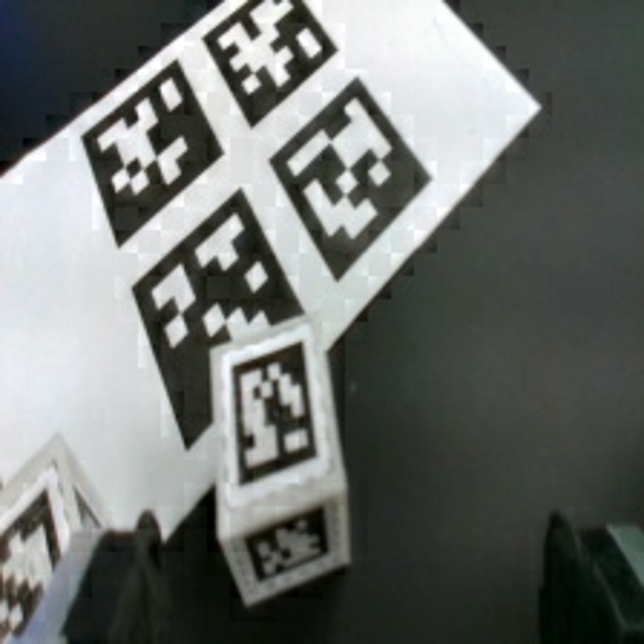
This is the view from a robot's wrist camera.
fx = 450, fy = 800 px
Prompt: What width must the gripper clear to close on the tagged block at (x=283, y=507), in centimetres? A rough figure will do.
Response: The width of the tagged block at (x=283, y=507) is 3cm.

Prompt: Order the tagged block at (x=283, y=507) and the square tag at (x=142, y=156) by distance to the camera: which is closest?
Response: In the depth comparison of the tagged block at (x=283, y=507) and the square tag at (x=142, y=156), the closer one is the tagged block.

